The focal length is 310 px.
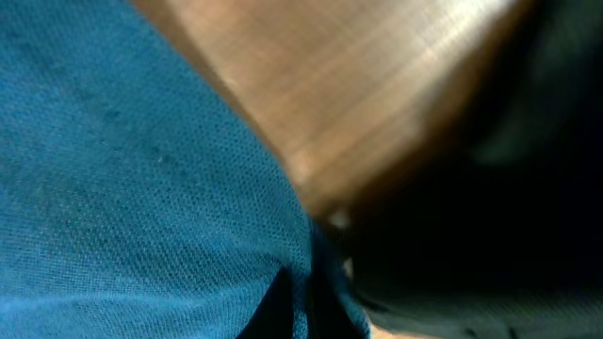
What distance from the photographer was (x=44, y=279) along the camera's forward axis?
8.2cm

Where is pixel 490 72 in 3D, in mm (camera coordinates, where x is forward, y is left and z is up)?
(67, -42, 21)

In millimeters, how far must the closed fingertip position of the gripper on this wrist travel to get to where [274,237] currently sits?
24

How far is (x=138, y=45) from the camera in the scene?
0.192ft

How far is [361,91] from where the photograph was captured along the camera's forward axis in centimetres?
6.7

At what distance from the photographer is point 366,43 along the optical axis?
0.062m

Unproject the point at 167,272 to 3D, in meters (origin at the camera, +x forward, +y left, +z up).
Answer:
(0.081, 0.035, -0.028)

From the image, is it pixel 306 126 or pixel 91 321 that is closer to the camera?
pixel 306 126

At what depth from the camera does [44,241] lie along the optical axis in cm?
7.7

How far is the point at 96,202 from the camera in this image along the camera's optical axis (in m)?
0.074

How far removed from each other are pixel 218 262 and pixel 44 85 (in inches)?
2.19

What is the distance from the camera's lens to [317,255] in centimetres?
8.4

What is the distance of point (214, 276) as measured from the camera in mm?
83

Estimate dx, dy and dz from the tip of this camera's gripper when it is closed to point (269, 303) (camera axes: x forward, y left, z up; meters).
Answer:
(-0.028, 0.006, 0.005)

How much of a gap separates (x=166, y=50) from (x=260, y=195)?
1.47 inches

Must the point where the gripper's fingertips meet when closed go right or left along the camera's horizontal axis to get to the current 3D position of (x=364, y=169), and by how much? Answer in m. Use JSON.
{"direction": "right", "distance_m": 0.017}

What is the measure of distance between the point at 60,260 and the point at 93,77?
0.051 metres

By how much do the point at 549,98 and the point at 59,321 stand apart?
14.6 cm

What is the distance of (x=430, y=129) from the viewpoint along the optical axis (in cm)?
7.4

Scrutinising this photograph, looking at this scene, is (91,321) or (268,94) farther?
(91,321)

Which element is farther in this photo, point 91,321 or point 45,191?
point 91,321

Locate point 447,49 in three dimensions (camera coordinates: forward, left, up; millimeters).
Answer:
(64, -31, 25)
